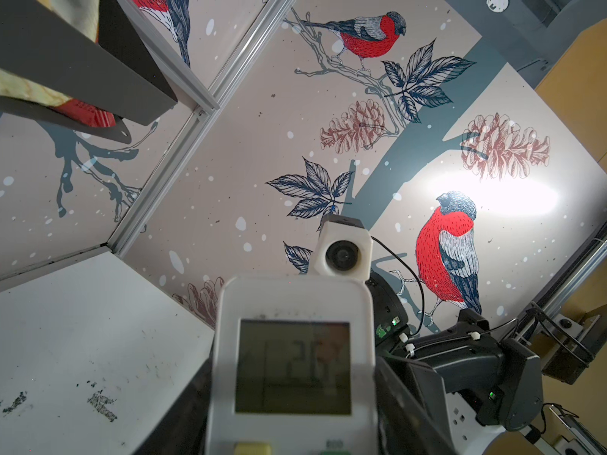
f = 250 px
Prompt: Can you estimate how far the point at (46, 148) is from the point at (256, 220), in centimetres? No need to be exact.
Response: About 42 centimetres.

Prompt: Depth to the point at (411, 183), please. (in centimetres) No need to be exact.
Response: The depth is 67 centimetres.

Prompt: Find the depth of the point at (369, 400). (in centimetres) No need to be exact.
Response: 8 centimetres, roughly.

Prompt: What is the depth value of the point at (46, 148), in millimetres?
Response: Close to 338 millimetres.

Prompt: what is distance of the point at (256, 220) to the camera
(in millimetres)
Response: The point at (256, 220) sits about 672 millimetres away.

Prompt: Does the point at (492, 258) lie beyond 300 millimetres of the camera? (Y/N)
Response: Y

